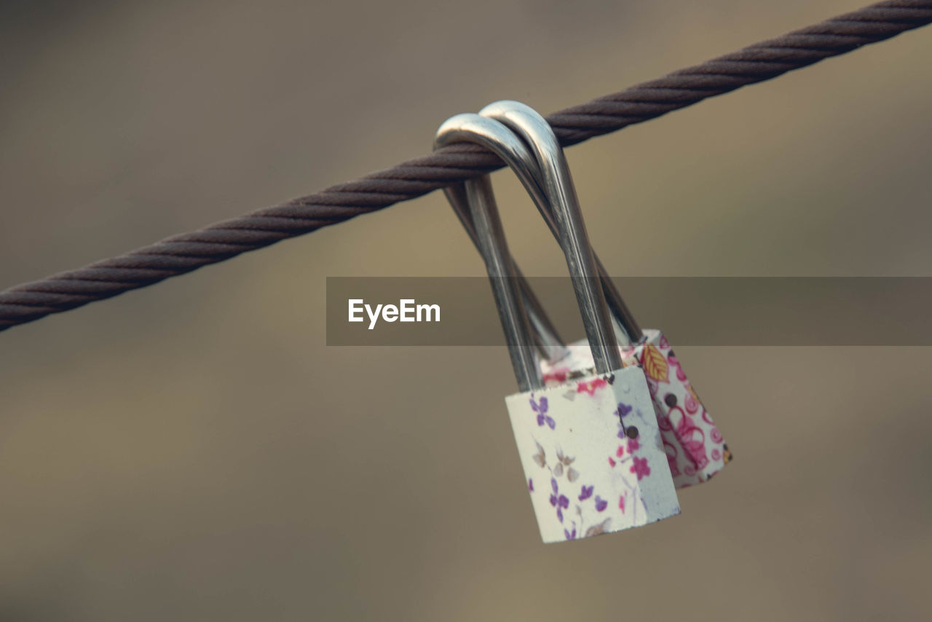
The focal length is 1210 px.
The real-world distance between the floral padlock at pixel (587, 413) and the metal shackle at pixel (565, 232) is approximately 3.4 centimeters.
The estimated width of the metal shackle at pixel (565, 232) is 2.0 centimeters.
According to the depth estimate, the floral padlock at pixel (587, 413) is 22.6 centimeters from the camera.
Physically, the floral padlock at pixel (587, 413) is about 8.0 centimeters in length.
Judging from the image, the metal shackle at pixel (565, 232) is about 5.2 centimeters long.
